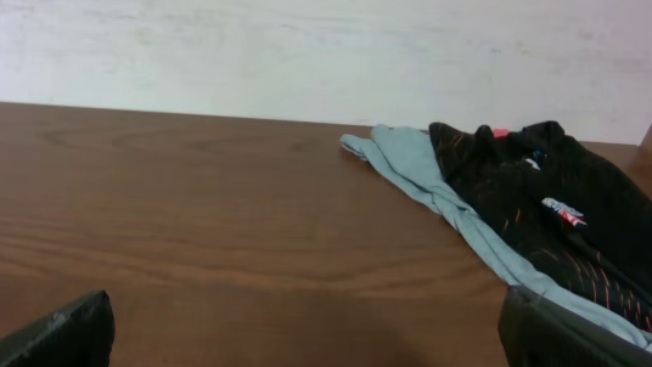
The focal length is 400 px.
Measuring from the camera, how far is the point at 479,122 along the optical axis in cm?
63.3

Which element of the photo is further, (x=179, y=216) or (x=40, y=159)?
(x=40, y=159)

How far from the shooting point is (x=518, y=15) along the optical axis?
21.85 inches

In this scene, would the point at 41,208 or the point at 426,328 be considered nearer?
the point at 426,328

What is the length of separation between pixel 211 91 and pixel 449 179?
0.365m

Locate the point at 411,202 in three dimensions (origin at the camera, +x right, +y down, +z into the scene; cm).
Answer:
(9.6, 2.1, 45.1)

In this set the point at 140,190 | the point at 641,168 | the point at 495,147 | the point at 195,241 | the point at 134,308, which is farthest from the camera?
the point at 641,168

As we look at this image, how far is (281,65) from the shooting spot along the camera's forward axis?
571 millimetres

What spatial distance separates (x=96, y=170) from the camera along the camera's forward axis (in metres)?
0.439

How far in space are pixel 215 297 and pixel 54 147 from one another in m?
0.332

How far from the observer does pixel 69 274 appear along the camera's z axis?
12.07 inches

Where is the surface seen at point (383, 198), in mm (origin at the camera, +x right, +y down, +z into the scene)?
(64, 17, 450)

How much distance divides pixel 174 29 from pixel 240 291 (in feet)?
1.324

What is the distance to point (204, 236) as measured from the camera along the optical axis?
14.30 inches

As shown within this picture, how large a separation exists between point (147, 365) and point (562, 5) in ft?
2.117

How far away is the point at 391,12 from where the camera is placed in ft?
1.784

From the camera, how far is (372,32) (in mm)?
555

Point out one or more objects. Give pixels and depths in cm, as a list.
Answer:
- white wall [284,33]: 54.9 cm
